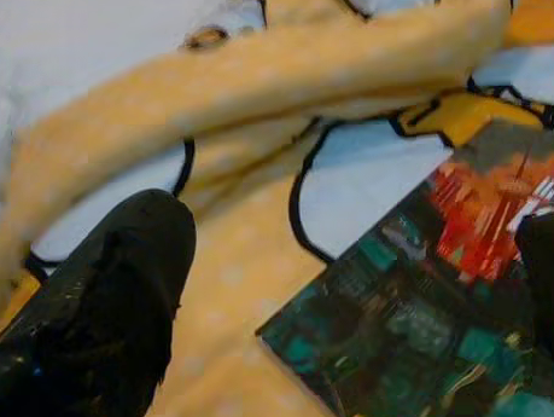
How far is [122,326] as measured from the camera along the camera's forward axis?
0.07 meters

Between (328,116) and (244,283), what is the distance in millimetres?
110

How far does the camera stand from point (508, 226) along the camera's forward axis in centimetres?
23.0

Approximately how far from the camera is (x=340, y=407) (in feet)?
0.64

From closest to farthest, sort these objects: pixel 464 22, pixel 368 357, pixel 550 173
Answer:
pixel 368 357 < pixel 550 173 < pixel 464 22

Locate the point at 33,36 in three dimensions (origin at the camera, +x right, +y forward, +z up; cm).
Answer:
(-27.9, 58.2, 19.7)

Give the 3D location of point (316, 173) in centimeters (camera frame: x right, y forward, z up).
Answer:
(2.3, 28.4, 2.0)

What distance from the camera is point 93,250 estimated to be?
0.08 meters

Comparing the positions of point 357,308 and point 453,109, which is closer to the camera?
point 357,308

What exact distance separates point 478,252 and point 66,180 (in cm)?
21.5

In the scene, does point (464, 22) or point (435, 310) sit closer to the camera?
point (435, 310)

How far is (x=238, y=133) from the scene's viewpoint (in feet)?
0.91

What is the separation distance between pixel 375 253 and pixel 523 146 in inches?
4.34

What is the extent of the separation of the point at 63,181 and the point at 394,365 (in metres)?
0.20

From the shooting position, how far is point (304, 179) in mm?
282

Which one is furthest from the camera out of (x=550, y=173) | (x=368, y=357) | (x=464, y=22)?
(x=464, y=22)

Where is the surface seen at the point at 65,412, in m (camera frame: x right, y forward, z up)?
(-0.025, 0.063, -0.024)

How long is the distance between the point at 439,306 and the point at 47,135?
24.8 centimetres

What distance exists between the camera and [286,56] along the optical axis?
0.29 meters

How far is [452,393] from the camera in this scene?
0.612ft

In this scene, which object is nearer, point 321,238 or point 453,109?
point 321,238

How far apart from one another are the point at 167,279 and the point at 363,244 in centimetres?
17.1

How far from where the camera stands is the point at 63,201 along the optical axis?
27.4cm
